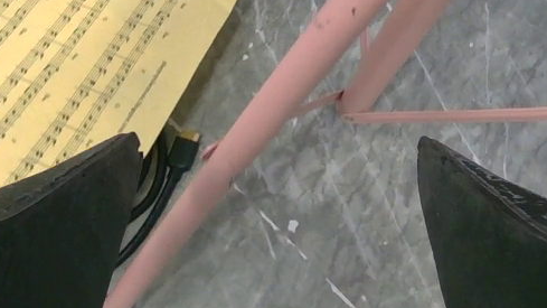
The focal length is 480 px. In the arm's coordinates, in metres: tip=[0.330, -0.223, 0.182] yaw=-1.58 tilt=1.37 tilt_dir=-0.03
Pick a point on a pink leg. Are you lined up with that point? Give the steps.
Pink leg: at (315, 43)
Going straight down, the gripper lands at: (247, 243)
Gap right in the picture: about 0.008 m
Gap up in the picture: about 0.022 m
Picture right, in the arm's axes = (cos(yaw), sin(yaw)) = (cos(-1.58), sin(-1.58)) = (-0.009, -1.000)
Picture up, in the arm's axes = (-sin(yaw), cos(yaw)) = (1.000, -0.009)
Move = gap right * picture right + gap up * picture up = 0.008 * (-0.009, -1.000) + 0.022 * (1.000, -0.009) = (0.022, -0.008) m
Goal = tip + move = (0.330, -0.223) + (0.022, -0.008) = (0.352, -0.231) m
Distance to move = sqrt(0.022^2 + (-0.008)^2) = 0.023 m
Lined up (within 0.02 m)? 0.023 >= 0.02, so no
